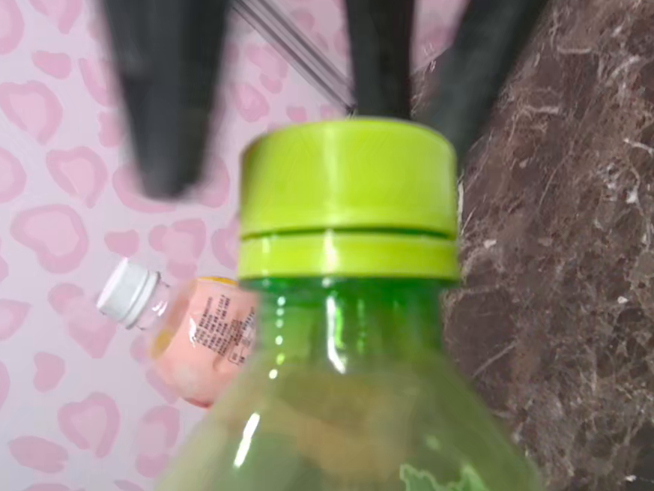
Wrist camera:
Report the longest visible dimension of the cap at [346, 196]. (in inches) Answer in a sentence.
Tip to tip, the cap at [346, 196] measures about 1.1 in.
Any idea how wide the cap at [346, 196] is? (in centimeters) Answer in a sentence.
The span of the cap at [346, 196] from edge to edge is 1.7 cm.
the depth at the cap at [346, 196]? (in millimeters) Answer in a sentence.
The z-distance from the camera to the cap at [346, 196] is 56 mm.
